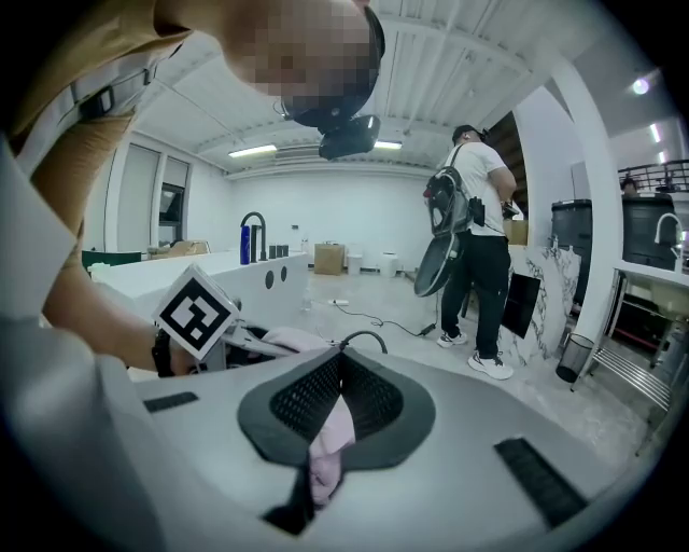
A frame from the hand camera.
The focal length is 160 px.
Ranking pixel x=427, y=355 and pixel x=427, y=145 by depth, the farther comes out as pixel x=427, y=145.
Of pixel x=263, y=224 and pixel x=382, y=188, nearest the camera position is pixel x=263, y=224.
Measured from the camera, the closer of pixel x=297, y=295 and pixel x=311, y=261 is pixel x=297, y=295.
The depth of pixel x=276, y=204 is 13.1 ft.
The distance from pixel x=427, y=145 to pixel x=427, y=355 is 12.1 ft.
